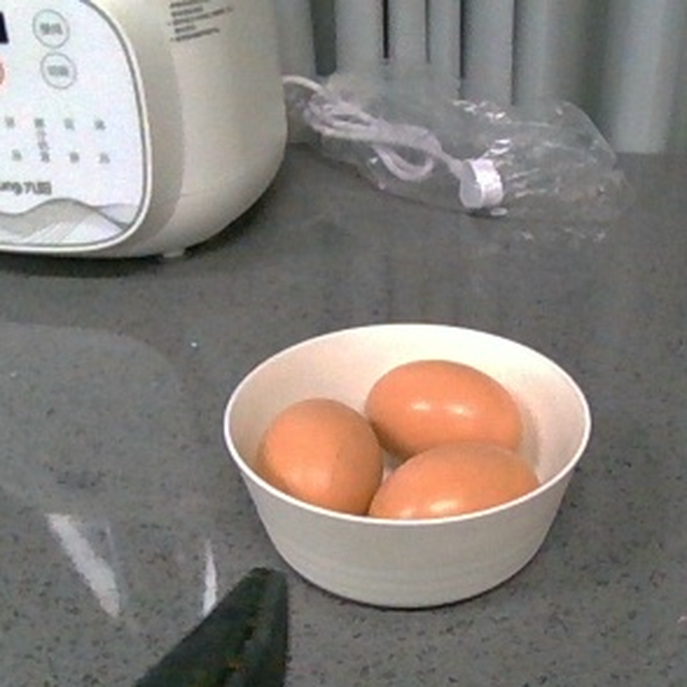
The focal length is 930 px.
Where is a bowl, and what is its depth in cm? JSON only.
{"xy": [382, 561], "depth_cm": 26.8}
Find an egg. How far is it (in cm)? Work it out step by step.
Position in the image: (318, 449)
Edges: (269, 428), (380, 478)
Size in pixels = √((380 − 269)² + (478 − 428)²) = 122 px
Real size ≈ 4.1 cm
Depth = focal length × real size / size in pixels = 930 × 4.1 / 122 = 31.3 cm
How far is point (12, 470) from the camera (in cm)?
35.4
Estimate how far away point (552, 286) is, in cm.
50.1
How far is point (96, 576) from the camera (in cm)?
30.4
